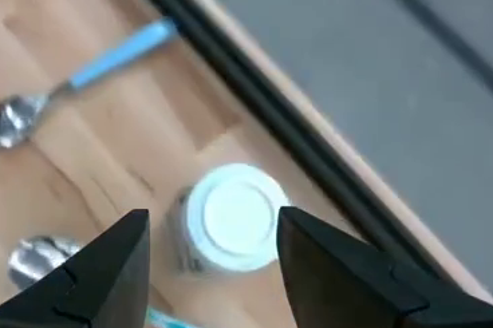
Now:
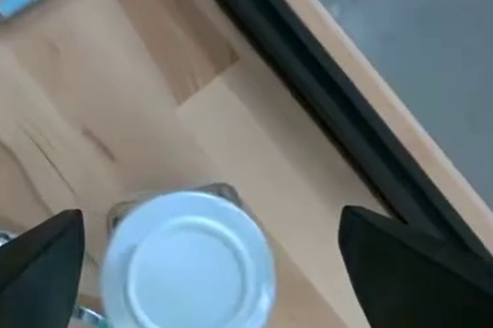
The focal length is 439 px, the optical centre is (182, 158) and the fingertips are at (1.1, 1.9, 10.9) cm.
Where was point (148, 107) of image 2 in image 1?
[176, 153]
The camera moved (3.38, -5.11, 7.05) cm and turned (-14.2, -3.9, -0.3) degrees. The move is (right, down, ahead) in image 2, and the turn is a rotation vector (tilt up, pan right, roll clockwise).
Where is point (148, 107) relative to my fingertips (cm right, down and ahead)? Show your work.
Match in image 1: (176, 153)
Lens distortion: small
Corrected for the turn = (176, 153) rotated by (14.2, 3.9, 0.3) degrees = (207, 41)
Disparity in y = 41 - 107 = -66 px
Pixels from centre = 41 - 158 = -117 px
Depth = (focal length * move down - pixels from centre * move ahead) / disparity = (439 * (-5.11) - (-117) * 7.05) / (-66) = (-2243.29 - (-824.85)) / (-66) = -1418.44 / (-66) = 21.5 cm
Right of the camera = (x - centre x) * depth / focal length = (148 - 182) * 21.5 / 439 = -1.7 cm
Down from the camera = (y - centre y) * depth / focal length = (107 - 158) * 21.5 / 439 = -2.5 cm
Offset = (right, down, depth) - fingertips = (-1.7, -2.5, 21.5) - (1.1, 1.9, 10.9) = (-2.8, -4.4, 10.6) cm
Between the fingers? no
